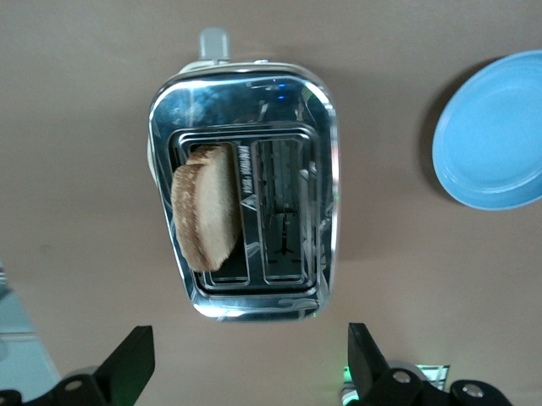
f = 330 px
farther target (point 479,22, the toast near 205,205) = Point 479,22.
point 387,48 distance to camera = 15 inches.
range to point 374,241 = 20 inches.
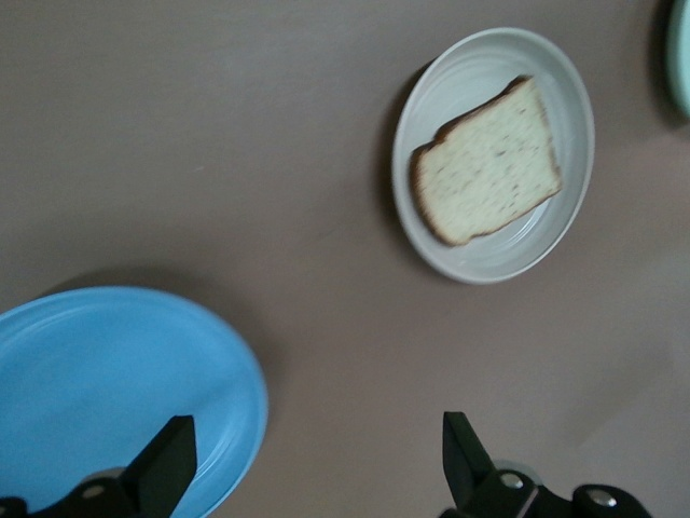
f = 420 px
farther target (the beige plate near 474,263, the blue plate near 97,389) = The beige plate.
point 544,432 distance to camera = 19 inches.
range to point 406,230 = 14 inches.
